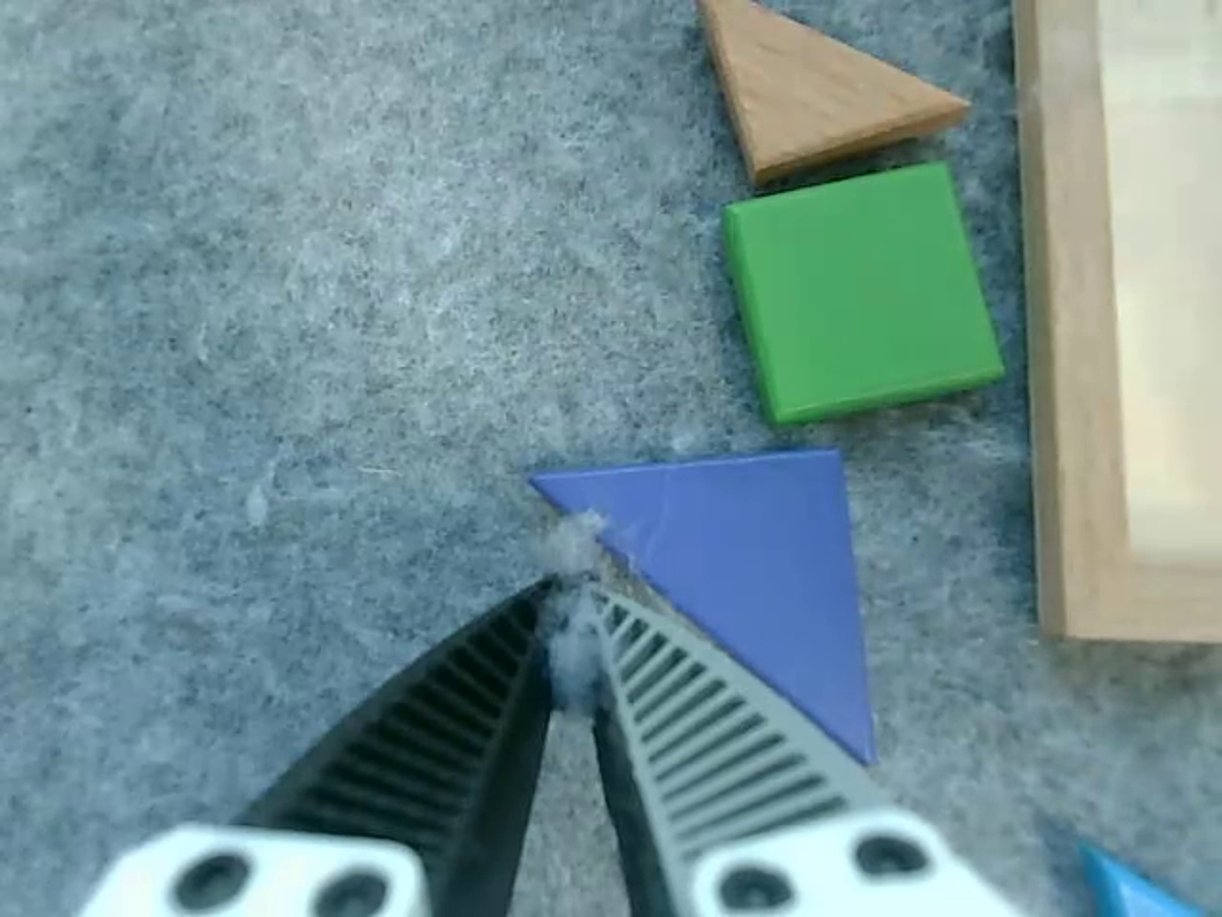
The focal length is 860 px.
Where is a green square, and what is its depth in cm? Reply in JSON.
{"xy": [860, 293], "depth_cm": 13.0}
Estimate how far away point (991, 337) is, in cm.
12.8
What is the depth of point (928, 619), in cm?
13.2
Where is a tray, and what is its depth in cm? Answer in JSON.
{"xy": [1072, 383], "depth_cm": 12.5}
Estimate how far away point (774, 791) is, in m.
0.08
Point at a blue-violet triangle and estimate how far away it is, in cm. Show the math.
Pixel: (757, 568)
Edge pixels: (699, 623), (839, 456)
Apparent span = √((839 − 699)² + (623 − 456)²) = 218 px
Actual span ≈ 3.2 cm
Distance from the camera = focal length × actual span ÷ apparent span = 860 × 3.2 ÷ 218 = 12.6 cm
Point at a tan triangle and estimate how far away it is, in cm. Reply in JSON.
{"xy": [804, 88], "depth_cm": 13.5}
